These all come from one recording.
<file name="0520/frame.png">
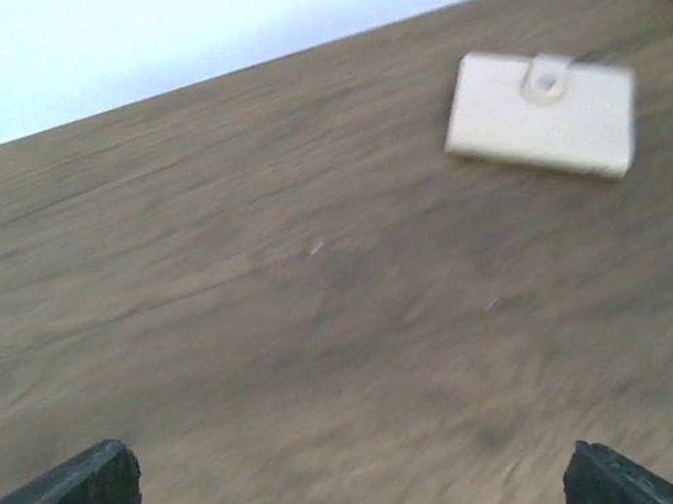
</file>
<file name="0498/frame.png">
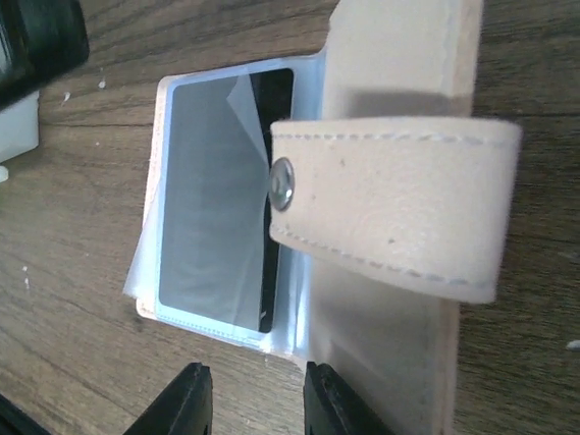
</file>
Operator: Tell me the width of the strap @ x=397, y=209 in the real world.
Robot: 2.2 cm
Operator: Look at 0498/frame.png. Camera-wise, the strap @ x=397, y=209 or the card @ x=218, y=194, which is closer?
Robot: the strap
